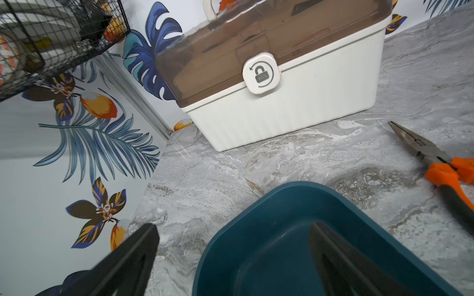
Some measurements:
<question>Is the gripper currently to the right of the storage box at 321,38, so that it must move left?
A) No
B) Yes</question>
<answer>A) No</answer>
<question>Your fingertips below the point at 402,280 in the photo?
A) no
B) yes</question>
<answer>A) no</answer>
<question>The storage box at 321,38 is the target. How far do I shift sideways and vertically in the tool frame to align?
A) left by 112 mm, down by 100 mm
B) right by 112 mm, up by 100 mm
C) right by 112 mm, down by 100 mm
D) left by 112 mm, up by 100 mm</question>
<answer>B) right by 112 mm, up by 100 mm</answer>
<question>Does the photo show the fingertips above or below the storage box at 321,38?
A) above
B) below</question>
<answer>B) below</answer>
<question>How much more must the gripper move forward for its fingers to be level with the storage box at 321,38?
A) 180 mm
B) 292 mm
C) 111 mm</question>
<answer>A) 180 mm</answer>
